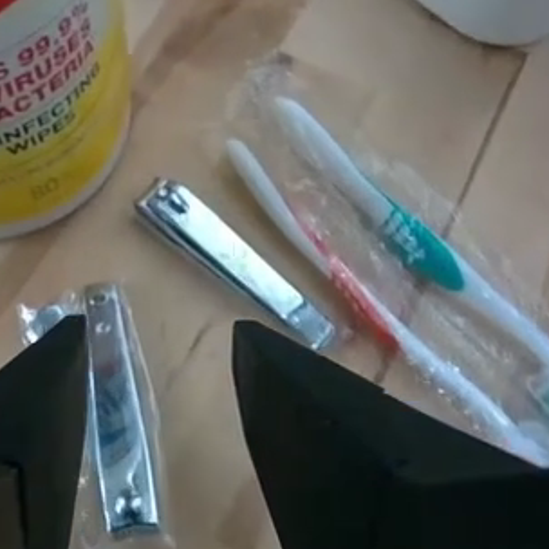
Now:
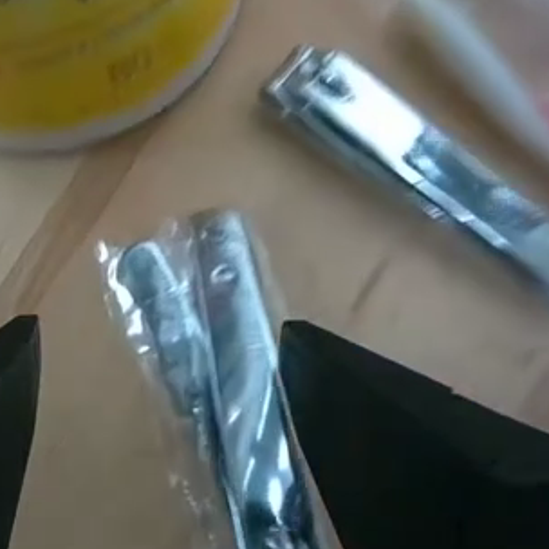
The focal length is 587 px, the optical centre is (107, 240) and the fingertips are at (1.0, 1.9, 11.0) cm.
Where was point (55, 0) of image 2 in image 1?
out of view
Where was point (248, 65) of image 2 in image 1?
[127, 185]
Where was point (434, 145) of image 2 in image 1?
[239, 247]
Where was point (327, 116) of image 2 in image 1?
[174, 225]
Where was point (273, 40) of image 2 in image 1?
[144, 169]
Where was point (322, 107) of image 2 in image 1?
[170, 219]
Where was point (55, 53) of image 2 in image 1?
out of view
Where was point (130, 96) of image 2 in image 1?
[45, 207]
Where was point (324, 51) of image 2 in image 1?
[173, 182]
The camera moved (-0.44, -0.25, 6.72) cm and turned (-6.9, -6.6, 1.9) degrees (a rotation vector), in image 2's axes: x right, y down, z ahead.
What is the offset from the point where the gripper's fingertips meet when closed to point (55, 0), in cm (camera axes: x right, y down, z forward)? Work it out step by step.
Match in image 1: out of view, so can't triangulate
Estimated depth ≈ 10.3 cm
Right of the camera = (x - centre x) × depth / focal length = (55 - 107) × 10.3 / 587 = -0.9 cm
Down from the camera = (y - centre y) × depth / focal length = (0 - 240) × 10.3 / 587 = -4.2 cm
From the fingertips = (right, down, depth) - fingertips = (-0.9, -4.2, 10.3) - (1.0, 1.9, 11.0) = (-1.9, -6.1, -0.7) cm
Is that point where the fingertips would close? no
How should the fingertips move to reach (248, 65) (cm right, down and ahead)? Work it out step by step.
Match in image 1: (127, 185)
Lens distortion: small
Without the rotation = (127, 185) rotated by (6.9, 6.6, -1.9) degrees = (193, 110)
Disparity in x = 193 - 248 = -55 px
Pixels from centre = 193 - 107 = 86 px
Depth = (focal length × move right - pixels from centre × move ahead) / disparity = (587 × (-0.44) - 86 × 6.72) / (-55) = (-258.28 - 577.92) / (-55) = -836.2 / (-55) = 15.2 cm
Right of the camera = (x - centre x) × depth / focal length = (248 - 107) × 15.2 / 587 = 3.7 cm
Down from the camera = (y - centre y) × depth / focal length = (65 - 240) × 15.2 / 587 = -4.5 cm
From the fingertips = (right, down, depth) - fingertips = (3.7, -4.5, 15.2) - (1.0, 1.9, 11.0) = (2.7, -6.4, 4.2) cm
Is that point where the fingertips would close? no
